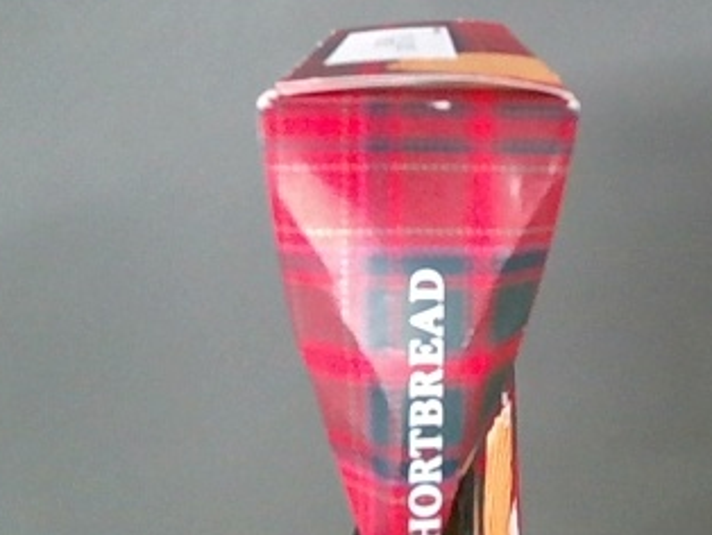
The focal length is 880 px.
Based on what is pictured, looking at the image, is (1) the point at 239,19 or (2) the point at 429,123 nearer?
(2) the point at 429,123

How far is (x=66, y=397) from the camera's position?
1.928ft

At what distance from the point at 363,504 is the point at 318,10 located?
414 millimetres

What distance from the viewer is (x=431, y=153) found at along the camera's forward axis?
112 mm

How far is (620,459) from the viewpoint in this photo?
1.842 ft

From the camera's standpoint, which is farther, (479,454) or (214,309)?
(214,309)

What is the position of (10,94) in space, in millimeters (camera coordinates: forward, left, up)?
(534, 197, 101)

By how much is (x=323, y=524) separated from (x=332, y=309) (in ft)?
1.655

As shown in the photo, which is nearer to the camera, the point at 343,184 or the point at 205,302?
the point at 343,184

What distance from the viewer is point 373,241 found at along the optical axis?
0.115m

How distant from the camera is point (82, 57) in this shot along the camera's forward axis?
52.3cm

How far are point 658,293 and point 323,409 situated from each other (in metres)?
0.441

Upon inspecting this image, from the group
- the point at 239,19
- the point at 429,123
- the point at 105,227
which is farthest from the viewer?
the point at 105,227

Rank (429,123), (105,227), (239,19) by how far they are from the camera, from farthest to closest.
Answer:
(105,227) > (239,19) > (429,123)

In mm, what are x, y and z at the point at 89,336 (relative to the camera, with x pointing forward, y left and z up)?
(573, 162, -42)

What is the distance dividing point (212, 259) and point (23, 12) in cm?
17.5

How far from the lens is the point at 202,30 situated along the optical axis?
0.510 metres

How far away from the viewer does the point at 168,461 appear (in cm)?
59.4

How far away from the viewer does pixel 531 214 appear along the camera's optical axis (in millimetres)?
115

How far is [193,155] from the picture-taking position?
533 millimetres

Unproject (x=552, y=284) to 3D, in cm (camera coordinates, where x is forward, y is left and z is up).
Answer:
(53.2, -12.1, -1.1)

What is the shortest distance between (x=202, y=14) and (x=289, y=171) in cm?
41.7
